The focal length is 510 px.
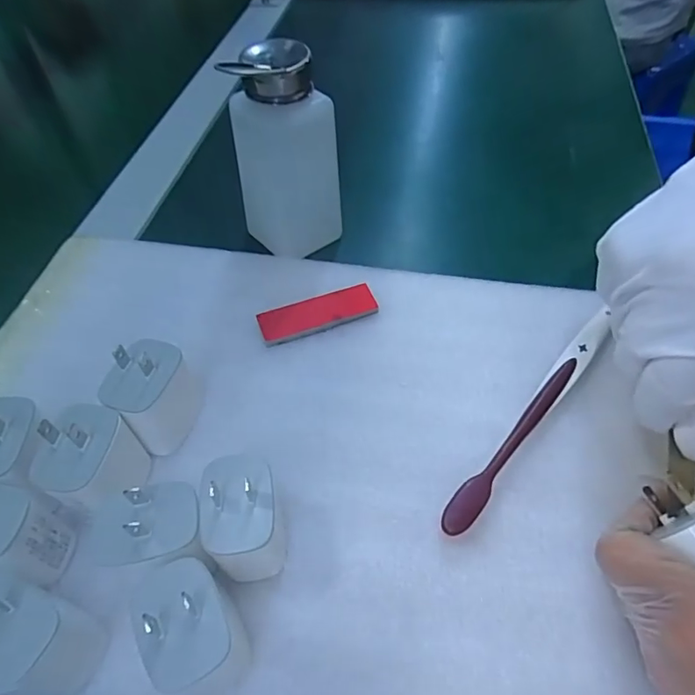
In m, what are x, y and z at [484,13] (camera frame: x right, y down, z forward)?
(0.179, -0.436, 0.665)

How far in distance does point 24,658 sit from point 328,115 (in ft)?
0.97

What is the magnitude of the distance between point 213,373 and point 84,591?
12.3cm

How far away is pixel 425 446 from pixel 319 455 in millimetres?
56

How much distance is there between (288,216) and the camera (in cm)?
35.8

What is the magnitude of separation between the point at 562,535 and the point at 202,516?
0.17 meters

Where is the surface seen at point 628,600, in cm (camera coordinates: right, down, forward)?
(10.8, 9.7, 19.5)

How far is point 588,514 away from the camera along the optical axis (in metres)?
0.25

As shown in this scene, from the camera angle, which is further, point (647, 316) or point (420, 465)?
point (420, 465)

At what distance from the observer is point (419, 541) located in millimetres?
239

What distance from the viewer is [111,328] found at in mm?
313

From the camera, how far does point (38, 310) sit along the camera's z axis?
1.059ft

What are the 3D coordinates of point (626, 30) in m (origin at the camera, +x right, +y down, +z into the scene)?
(0.550, -0.627, 1.008)

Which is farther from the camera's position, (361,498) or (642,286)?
(361,498)

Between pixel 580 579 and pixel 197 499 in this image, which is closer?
pixel 197 499

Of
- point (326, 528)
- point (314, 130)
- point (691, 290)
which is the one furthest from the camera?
point (314, 130)

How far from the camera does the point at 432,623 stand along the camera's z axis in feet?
0.72

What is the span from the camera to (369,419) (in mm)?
281

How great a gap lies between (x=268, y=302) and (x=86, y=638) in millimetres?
199

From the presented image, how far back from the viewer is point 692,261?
195 mm

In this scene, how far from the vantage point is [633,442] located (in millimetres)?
268

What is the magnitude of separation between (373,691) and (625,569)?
0.11 m

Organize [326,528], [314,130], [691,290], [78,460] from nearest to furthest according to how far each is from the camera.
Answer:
1. [691,290]
2. [78,460]
3. [326,528]
4. [314,130]
